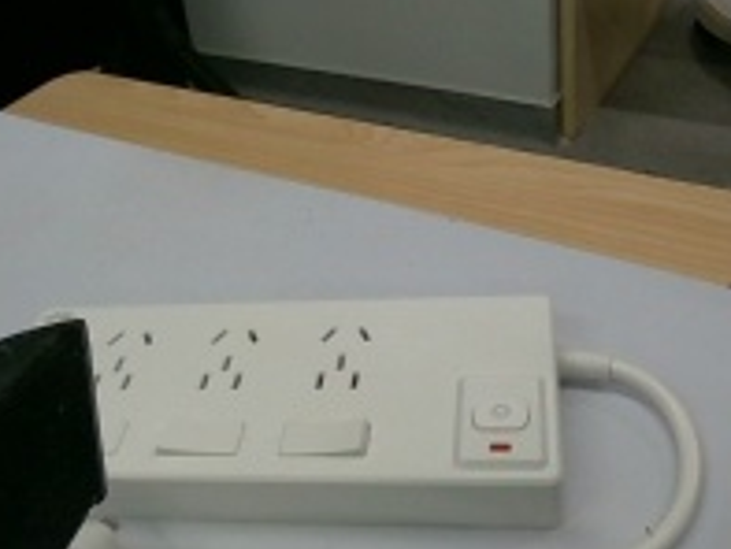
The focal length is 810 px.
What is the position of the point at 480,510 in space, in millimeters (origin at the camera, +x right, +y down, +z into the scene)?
(37, 75, 253)

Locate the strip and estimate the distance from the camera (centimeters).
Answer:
(320, 409), 27.8 centimeters

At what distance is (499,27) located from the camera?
1.467m

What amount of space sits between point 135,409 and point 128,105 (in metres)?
0.359

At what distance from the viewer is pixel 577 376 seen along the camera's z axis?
296 mm

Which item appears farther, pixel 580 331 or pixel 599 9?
pixel 599 9

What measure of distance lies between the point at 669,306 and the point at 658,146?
1255mm

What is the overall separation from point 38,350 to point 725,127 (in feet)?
5.249

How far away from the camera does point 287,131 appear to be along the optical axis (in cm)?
53.0

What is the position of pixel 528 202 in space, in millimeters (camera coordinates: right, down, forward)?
(88, -38, 430)

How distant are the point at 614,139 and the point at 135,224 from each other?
1.257m

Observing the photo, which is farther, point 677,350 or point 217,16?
point 217,16

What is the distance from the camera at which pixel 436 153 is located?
1.583 ft

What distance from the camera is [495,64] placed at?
1516 mm

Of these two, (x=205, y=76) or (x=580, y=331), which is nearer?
(x=580, y=331)

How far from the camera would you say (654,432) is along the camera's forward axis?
27.8cm

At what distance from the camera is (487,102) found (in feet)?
5.131

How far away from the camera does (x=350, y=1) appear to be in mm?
1579
